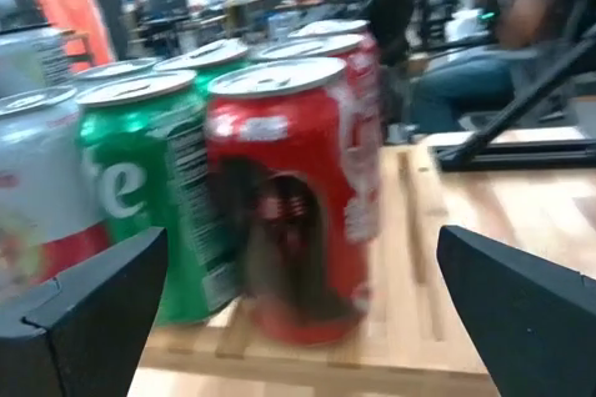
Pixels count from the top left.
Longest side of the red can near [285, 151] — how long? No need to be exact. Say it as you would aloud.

Twelve centimetres

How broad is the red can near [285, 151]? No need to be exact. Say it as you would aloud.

Six centimetres

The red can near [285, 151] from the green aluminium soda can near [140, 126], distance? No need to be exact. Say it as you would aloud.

Six centimetres

